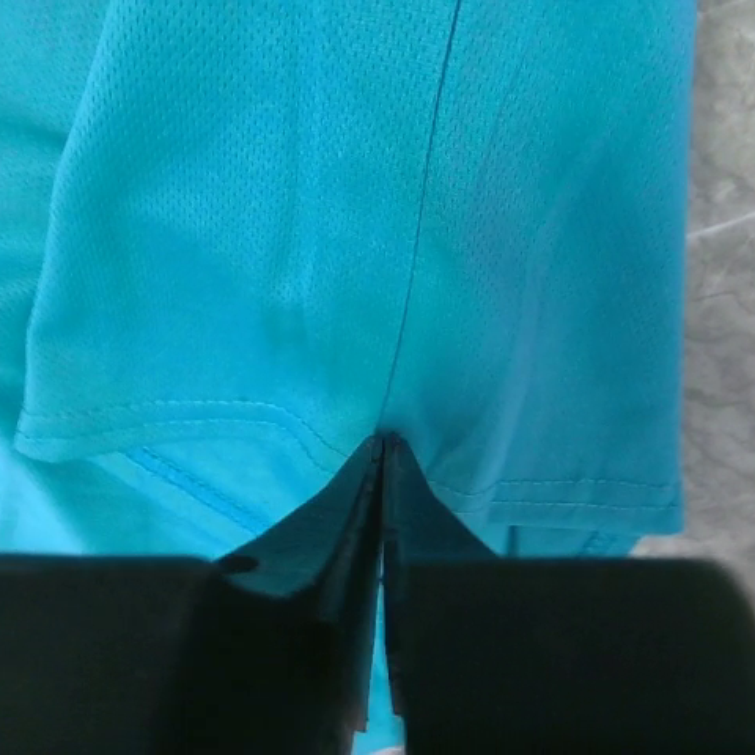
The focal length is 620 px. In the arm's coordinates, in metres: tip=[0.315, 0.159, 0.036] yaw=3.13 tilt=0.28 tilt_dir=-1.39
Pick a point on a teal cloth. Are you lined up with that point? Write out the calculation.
Teal cloth: at (211, 243)
Spot straight below the gripper: (392, 398)
Gap right in the image ≈ -0.037 m
Gap up in the image ≈ 0.049 m
Image right, in the arm's axes = (cos(yaw), sin(yaw)) = (cos(3.13), sin(3.13)) = (-1.000, 0.012)
Image up, in the arm's axes = (-sin(yaw), cos(yaw)) = (-0.012, -1.000)
Move = gap right × image right + gap up × image up = -0.037 × (-1.000, 0.012) + 0.049 × (-0.012, -1.000) = (0.036, -0.049) m
Target = tip + move = (0.315, 0.159) + (0.036, -0.049) = (0.351, 0.110) m
Distance to move = √(0.036² + (-0.049)²) = 0.061 m
Lined up (within 0.02 m)? 0.061 ≥ 0.02, so no
